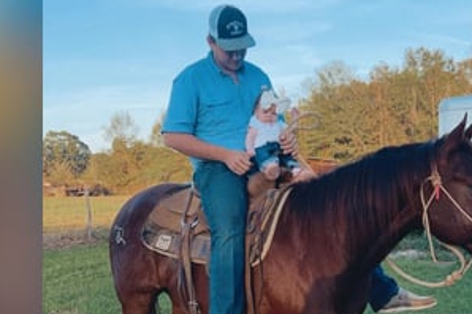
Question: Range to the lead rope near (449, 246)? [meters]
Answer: Around 2.55 m

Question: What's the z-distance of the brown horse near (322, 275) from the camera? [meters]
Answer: Around 2.67 m

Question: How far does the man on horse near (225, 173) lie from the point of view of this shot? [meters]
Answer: Around 2.86 m

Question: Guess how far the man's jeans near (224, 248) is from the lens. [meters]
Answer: Around 2.78 m

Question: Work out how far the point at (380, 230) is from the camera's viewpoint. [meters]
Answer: Around 2.65 m

